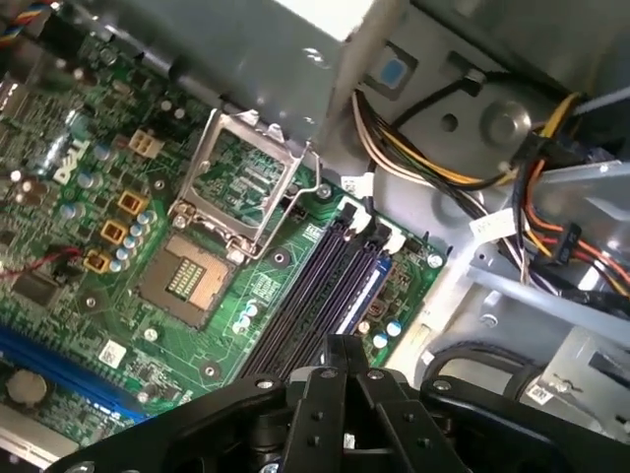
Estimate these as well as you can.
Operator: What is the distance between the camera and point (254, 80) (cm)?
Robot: Point (254, 80) sits about 13.1 cm away.
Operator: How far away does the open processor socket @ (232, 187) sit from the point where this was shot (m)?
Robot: Roughly 0.207 m.
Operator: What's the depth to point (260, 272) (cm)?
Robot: 21.2 cm or so.
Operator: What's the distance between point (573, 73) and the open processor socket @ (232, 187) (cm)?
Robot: That's roughly 17.8 cm.
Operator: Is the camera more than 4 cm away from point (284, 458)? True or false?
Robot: true
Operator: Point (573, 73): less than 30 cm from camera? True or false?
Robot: true
